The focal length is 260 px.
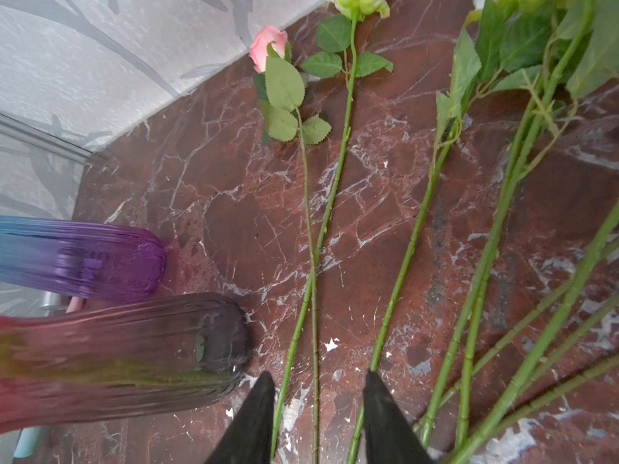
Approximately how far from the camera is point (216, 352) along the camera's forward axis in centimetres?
25.3

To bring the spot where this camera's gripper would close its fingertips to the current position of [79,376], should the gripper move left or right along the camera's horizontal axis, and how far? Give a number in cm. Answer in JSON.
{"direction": "left", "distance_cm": 15.5}

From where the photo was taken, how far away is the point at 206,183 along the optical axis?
1.297ft

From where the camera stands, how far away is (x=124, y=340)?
205 mm

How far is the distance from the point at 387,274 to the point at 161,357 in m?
0.20

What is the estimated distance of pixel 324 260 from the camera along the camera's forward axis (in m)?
0.26

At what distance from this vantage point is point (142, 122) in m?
0.56

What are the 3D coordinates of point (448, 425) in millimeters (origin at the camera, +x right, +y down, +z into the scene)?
(98, 127, 179)

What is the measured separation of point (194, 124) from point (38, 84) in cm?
36.0

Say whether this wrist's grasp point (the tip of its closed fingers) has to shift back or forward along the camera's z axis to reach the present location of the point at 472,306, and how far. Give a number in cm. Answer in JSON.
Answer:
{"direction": "forward", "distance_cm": 7.9}

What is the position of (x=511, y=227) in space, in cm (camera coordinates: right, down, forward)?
(14.8, -0.3, 18.7)

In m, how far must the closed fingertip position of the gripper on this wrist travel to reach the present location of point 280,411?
0.19

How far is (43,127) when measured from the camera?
2.095 ft

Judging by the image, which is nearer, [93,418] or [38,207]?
[93,418]

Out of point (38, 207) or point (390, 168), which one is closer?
point (390, 168)

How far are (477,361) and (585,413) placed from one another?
0.06 m

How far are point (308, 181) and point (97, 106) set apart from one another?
1.900 ft

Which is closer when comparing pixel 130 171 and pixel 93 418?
pixel 93 418

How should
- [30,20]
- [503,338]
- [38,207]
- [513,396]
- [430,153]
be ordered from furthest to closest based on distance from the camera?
[38,207] > [30,20] > [430,153] > [503,338] > [513,396]

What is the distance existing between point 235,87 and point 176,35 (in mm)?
141

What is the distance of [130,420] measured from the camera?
0.36m

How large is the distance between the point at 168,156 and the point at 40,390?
15.37 inches

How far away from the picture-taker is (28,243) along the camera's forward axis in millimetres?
291

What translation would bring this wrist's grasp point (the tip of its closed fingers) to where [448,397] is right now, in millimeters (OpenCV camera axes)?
(93, 56, 83)

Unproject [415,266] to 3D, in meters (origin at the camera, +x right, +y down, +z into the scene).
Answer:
(0.089, 0.027, 0.215)

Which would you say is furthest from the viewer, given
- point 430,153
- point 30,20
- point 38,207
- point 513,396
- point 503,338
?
point 38,207

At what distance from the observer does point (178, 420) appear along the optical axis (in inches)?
12.42
